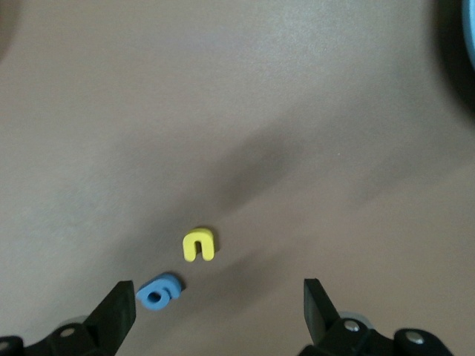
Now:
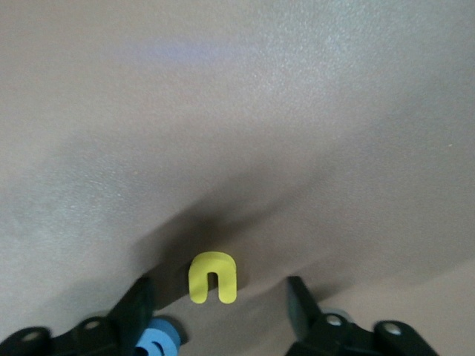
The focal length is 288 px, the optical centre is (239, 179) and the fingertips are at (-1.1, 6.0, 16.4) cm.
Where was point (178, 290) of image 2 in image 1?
[177, 254]
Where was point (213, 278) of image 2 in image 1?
[198, 245]
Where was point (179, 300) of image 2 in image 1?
[178, 260]
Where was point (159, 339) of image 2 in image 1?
[167, 286]
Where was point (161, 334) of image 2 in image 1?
[168, 283]
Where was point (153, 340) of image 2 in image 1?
[163, 286]
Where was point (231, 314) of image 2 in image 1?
[212, 268]
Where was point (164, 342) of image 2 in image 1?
[170, 287]
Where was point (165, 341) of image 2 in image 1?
[171, 287]
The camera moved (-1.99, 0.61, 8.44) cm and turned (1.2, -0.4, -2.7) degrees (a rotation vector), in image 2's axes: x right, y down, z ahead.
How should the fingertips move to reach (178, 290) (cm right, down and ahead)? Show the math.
Same point in image 1: (177, 254)
Lens distortion: small
With the camera's turn undone = (177, 254) rotated by (-1.2, 0.4, 2.7) degrees = (175, 257)
Parallax in y = 257 - 290 = -33 px
Pixels from centre = 257 - 179 = 78 px
Depth = (focal length · move down - pixels from centre · move ahead) / parallax = (288 · 0.61 - 78 · 8.44) / (-33) = (175.68 - 658.32) / (-33) = -482.64 / (-33) = 14.6 cm
Right of the camera = (x - centre x) · depth / focal length = (178 - 239) · 14.6 / 288 = -3.1 cm
Down from the camera = (y - centre y) · depth / focal length = (290 - 179) · 14.6 / 288 = 5.6 cm
From the fingertips = (right, down, depth) - fingertips = (-3.1, 5.6, 14.6) - (-1.1, 6.0, 16.4) = (-2.0, -0.4, -1.8) cm
Between the fingers? maybe
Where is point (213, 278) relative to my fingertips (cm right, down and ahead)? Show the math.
Same point in image 1: (198, 245)
Lens distortion: small
With the camera's turn undone = (198, 245) rotated by (-1.2, 0.4, 2.7) degrees = (197, 249)
Parallax in y = 249 - 278 = -29 px
Pixels from centre = 249 - 179 = 70 px
Depth = (focal length · move down - pixels from centre · move ahead) / parallax = (288 · 0.61 - 70 · 8.44) / (-29) = (175.68 - 590.8) / (-29) = -415.12 / (-29) = 14.3 cm
Right of the camera = (x - centre x) · depth / focal length = (213 - 239) · 14.3 / 288 = -1.3 cm
Down from the camera = (y - centre y) · depth / focal length = (278 - 179) · 14.3 / 288 = 4.9 cm
From the fingertips = (right, down, depth) - fingertips = (-1.3, 4.9, 14.3) - (-1.1, 6.0, 16.4) = (-0.2, -1.1, -2.1) cm
Between the fingers? maybe
